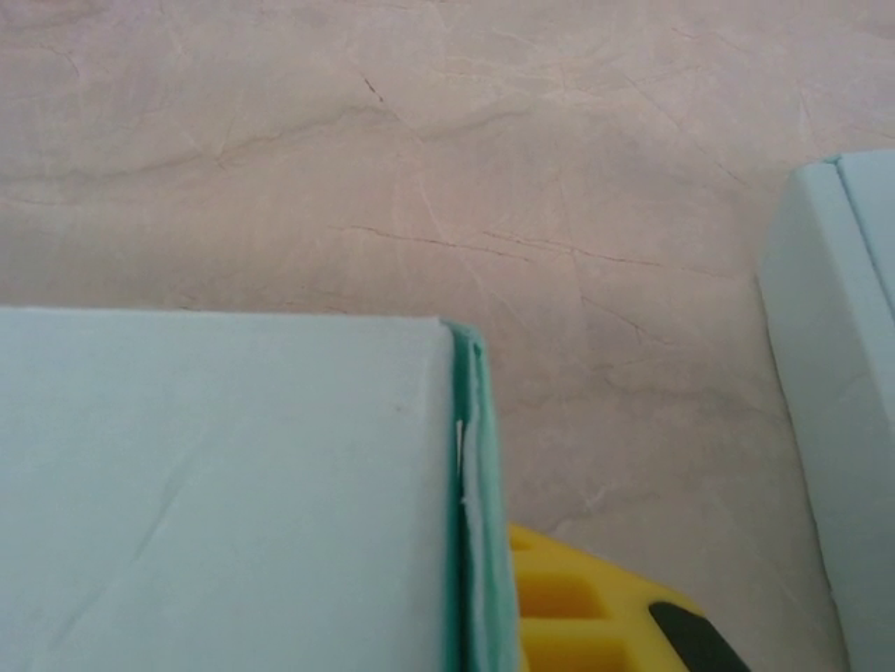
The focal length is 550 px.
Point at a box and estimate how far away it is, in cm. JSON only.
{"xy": [841, 394], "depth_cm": 10.6}
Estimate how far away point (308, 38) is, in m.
0.249
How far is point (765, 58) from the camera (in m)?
0.191
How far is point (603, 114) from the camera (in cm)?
19.3
